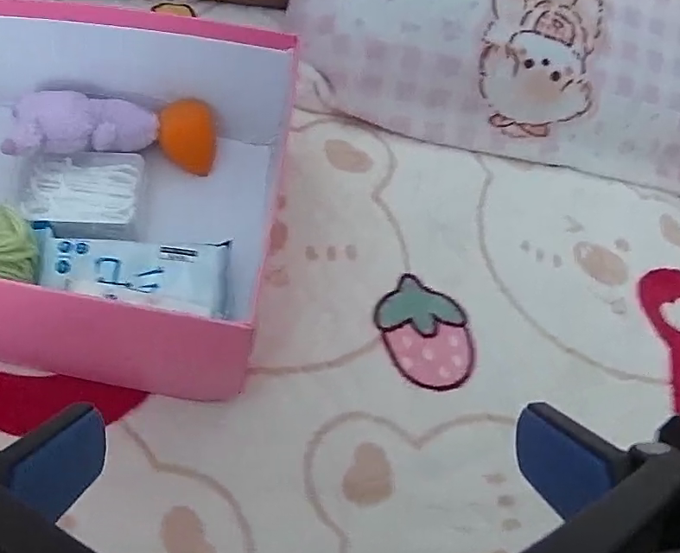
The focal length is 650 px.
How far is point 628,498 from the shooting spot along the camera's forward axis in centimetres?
8.0

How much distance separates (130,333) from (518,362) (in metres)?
0.252

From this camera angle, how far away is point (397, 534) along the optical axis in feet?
1.118

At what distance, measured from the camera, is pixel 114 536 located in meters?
0.307

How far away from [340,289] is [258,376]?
8.2 centimetres

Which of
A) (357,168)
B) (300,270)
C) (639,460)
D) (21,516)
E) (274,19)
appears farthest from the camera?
(274,19)

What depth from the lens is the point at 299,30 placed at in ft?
1.597

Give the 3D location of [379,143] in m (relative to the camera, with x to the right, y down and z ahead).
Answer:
(0.031, -0.103, 0.492)

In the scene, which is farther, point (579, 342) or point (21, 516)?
point (579, 342)

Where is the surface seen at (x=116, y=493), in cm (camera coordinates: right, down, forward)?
(-12.0, 11.9, 32.1)

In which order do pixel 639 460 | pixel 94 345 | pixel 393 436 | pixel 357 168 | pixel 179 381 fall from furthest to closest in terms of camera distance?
1. pixel 357 168
2. pixel 393 436
3. pixel 179 381
4. pixel 94 345
5. pixel 639 460

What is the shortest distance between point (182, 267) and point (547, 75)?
312 millimetres

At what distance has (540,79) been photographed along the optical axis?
0.472 meters

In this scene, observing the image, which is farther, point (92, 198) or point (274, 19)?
point (274, 19)

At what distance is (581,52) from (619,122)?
0.071 m

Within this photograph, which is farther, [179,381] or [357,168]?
[357,168]

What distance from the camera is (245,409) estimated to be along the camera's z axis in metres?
0.367

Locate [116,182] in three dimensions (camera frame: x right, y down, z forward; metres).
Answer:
(-0.144, -0.060, 0.397)

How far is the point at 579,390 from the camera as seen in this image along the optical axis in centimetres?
41.1

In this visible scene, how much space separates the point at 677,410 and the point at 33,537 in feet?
1.474

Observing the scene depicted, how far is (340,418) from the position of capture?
375 millimetres

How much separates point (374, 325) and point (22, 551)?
353mm

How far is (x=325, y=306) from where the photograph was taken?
0.415m
